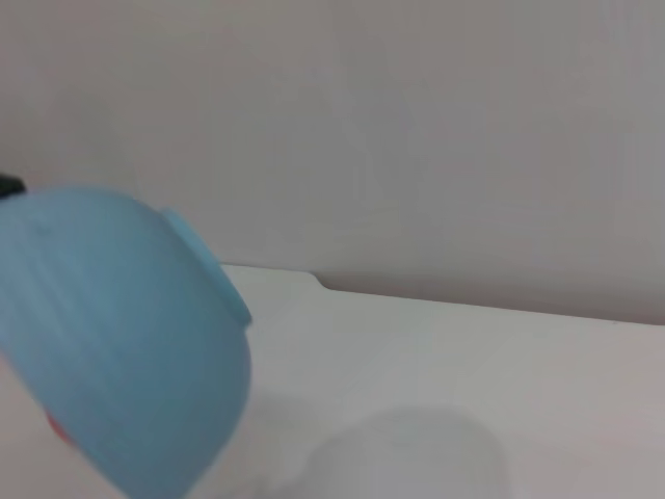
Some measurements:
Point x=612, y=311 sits 0.50 m from the camera.
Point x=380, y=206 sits 0.55 m from the camera.
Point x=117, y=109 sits 0.66 m from the camera.
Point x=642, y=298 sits 0.48 m from the camera.
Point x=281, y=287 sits 0.65 m from the camera.
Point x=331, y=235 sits 0.61 m from the camera.
